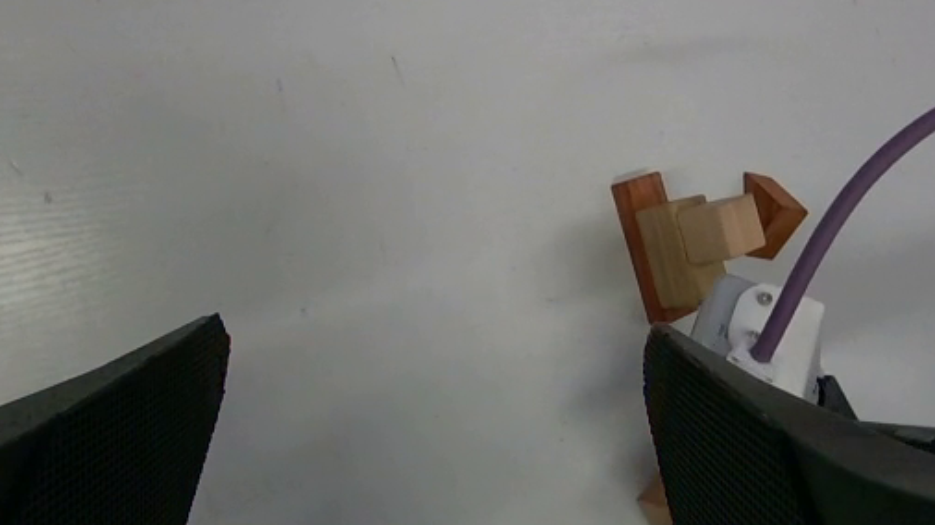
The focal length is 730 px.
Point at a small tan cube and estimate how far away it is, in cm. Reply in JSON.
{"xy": [723, 231], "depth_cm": 37.8}
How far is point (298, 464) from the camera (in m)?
0.33
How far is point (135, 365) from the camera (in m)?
0.11
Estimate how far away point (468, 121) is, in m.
0.40
